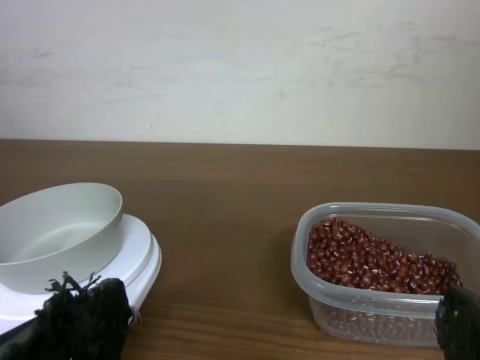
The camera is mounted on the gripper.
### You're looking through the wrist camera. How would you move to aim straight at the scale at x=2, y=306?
left: 235 millimetres and down: 135 millimetres

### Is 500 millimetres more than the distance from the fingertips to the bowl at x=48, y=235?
yes

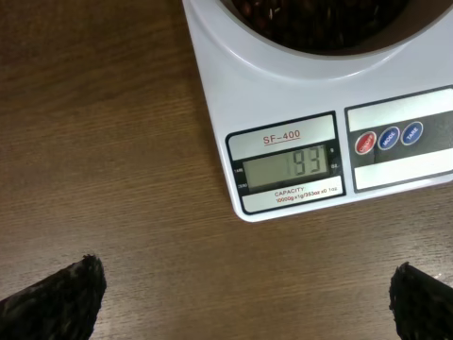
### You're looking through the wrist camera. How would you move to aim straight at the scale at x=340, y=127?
right: 53 millimetres and up: 13 millimetres

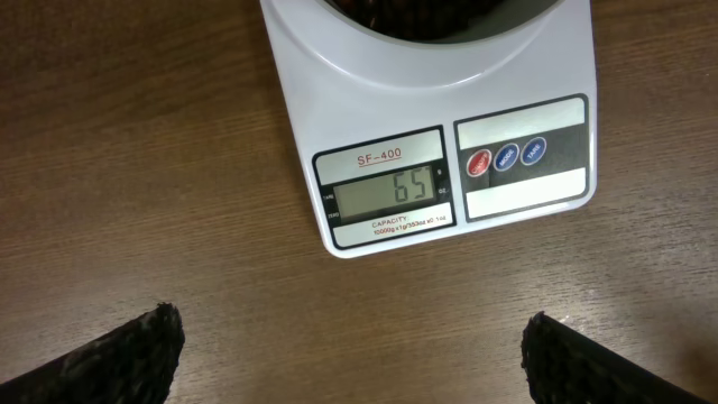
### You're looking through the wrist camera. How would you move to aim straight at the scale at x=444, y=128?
right: 43 millimetres and up: 25 millimetres

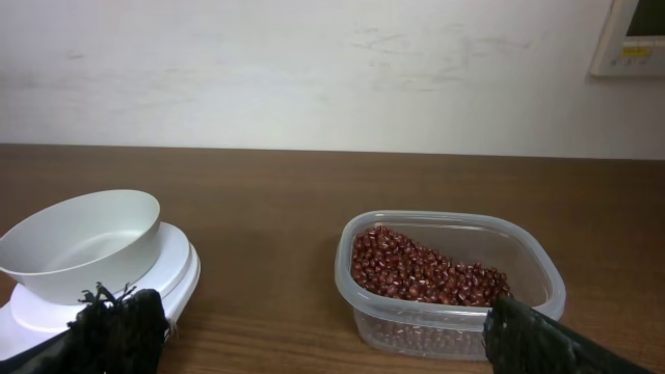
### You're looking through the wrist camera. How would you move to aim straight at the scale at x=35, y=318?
left: 234 millimetres and down: 135 millimetres

